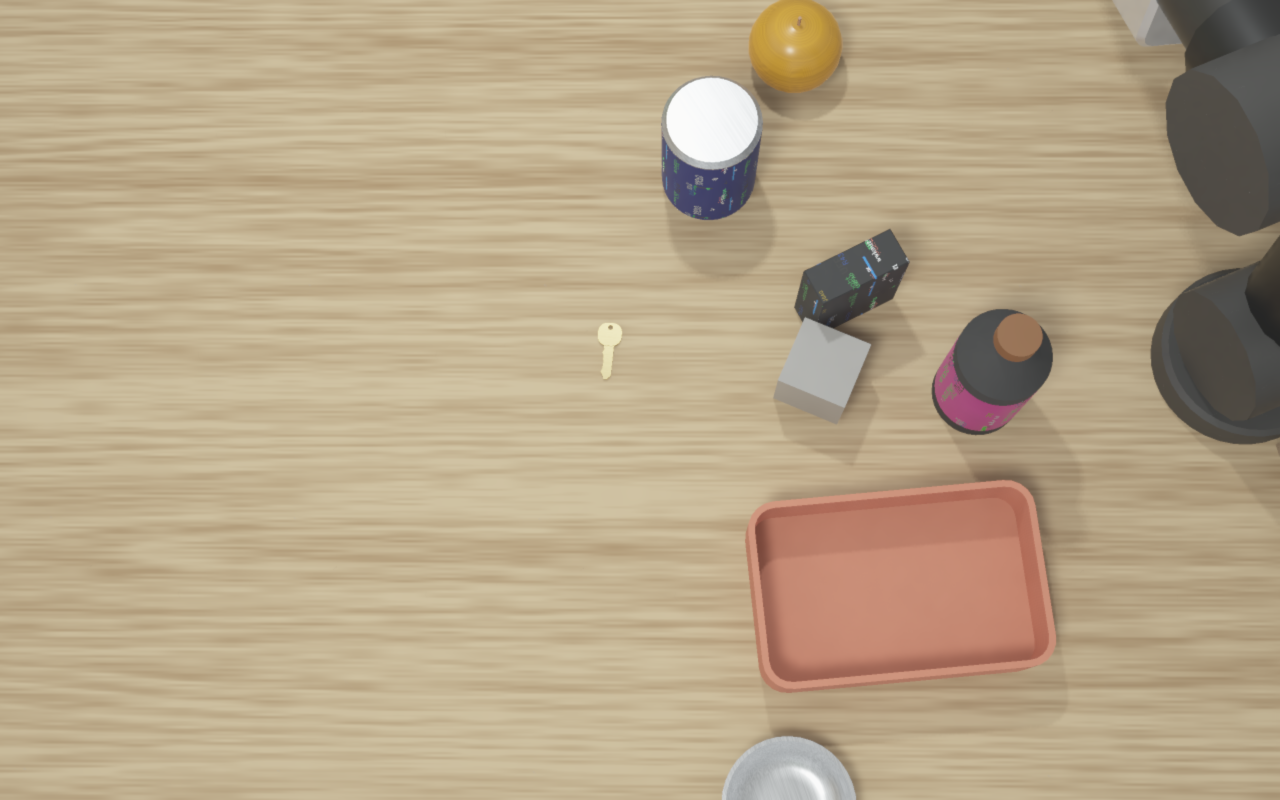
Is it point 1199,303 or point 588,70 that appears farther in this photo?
point 588,70

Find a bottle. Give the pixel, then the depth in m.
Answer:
(991, 371), 1.039 m

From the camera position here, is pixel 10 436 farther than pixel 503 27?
No

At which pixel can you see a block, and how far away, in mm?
[821, 370], 1114 mm

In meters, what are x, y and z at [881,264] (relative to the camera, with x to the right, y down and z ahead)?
(0.175, -0.098, 1.097)

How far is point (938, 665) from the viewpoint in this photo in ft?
3.63

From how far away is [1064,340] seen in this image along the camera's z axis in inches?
46.10

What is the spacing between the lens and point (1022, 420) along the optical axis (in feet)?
3.79

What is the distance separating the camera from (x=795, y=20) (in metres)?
1.17

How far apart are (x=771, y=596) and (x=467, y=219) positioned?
1.249 ft

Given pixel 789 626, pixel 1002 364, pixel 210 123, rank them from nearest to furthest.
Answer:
1. pixel 1002 364
2. pixel 789 626
3. pixel 210 123

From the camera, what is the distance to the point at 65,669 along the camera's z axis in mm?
1122

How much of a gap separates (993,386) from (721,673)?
287 mm

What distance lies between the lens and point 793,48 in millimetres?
1166

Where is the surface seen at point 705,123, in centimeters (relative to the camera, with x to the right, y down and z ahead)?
(4.8, -20.1, 110.2)

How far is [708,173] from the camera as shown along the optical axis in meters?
1.10

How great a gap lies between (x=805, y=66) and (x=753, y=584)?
1.317ft

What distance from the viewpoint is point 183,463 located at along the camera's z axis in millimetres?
1159

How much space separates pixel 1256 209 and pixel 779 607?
45.0 centimetres
